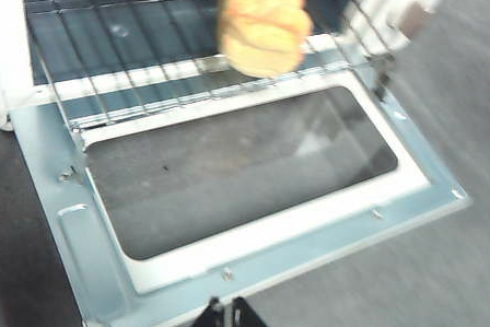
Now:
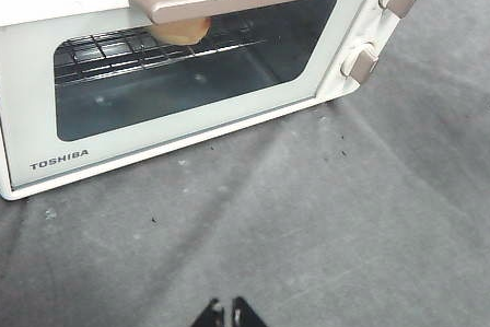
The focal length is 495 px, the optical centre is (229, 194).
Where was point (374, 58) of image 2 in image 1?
[427, 10]
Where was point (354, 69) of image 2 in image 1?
[403, 20]
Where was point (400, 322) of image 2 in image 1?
[427, 304]
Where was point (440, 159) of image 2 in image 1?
[488, 130]
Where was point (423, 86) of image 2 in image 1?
[477, 49]
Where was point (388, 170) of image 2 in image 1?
[430, 137]
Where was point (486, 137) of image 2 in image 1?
out of view
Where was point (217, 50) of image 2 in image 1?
out of view
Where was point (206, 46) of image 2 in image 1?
out of view
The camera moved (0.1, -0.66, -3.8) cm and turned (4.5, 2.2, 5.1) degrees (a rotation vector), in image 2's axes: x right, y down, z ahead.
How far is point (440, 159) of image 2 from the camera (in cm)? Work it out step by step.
In image 1: (488, 130)
Lens distortion: small
With the camera's turn undone = (488, 130) rotated by (-4.5, -2.2, -5.1) degrees = (457, 149)
Disparity in x = 457 - 440 = 17 px
Pixels from centre = 457 - 229 = 228 px
Depth = (focal length * move right - pixels from centre * move ahead) / disparity = (495 * 0.1 - 228 * (-3.8)) / 17 = (49.5 - (-866.4)) / 17 = 915.9 / 17 = 53.9 cm
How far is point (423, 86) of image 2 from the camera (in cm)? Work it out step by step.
In image 1: (477, 49)
Lens distortion: small
With the camera's turn undone = (477, 49) rotated by (-4.5, -2.2, -5.1) degrees = (437, 73)
Disparity in x = 437 - 423 = 14 px
Pixels from centre = 437 - 229 = 208 px
Depth = (focal length * move right - pixels from centre * move ahead) / disparity = (495 * 0.1 - 208 * (-3.8)) / 14 = (49.5 - (-790.4)) / 14 = 839.9 / 14 = 60.0 cm
